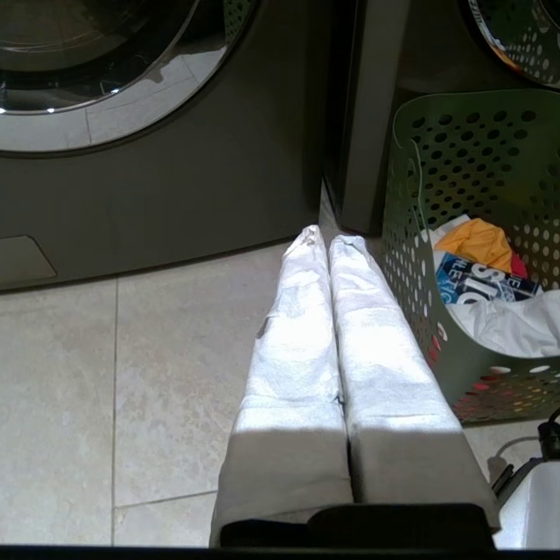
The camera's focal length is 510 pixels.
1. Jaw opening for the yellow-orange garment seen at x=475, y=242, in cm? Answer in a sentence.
To fit around the yellow-orange garment seen at x=475, y=242, the fingers should spread 9.9 cm.
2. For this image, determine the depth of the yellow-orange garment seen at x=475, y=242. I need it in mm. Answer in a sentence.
In camera coordinates, the yellow-orange garment seen at x=475, y=242 has a depth of 794 mm.
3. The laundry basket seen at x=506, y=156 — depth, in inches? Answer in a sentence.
Measured from the camera, the laundry basket seen at x=506, y=156 is 30.5 in away.
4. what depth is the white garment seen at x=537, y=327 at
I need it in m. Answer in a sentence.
Measured from the camera, the white garment seen at x=537, y=327 is 0.689 m away.
